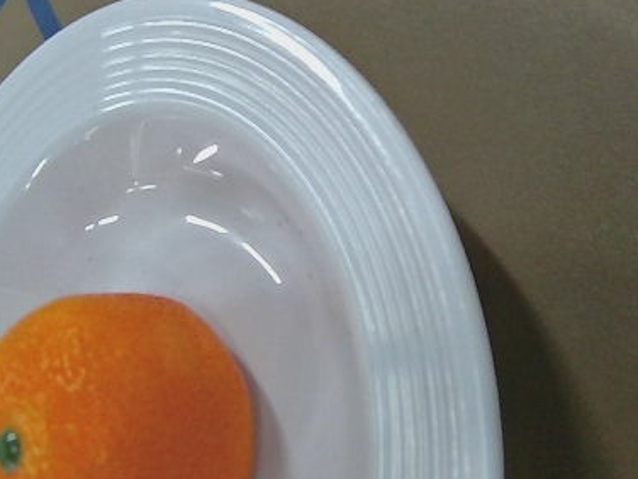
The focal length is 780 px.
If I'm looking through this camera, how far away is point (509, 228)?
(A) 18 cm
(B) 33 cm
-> (A) 18 cm
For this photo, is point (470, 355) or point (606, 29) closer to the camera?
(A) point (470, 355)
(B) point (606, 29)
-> (A) point (470, 355)
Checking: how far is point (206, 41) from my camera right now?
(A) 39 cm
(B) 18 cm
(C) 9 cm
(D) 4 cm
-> (B) 18 cm
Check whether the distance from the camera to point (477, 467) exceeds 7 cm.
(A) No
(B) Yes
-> (B) Yes
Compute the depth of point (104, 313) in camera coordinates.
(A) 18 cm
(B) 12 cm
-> (A) 18 cm
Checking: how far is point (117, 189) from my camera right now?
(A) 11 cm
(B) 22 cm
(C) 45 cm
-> (B) 22 cm
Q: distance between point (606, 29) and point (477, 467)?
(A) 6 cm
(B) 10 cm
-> (B) 10 cm
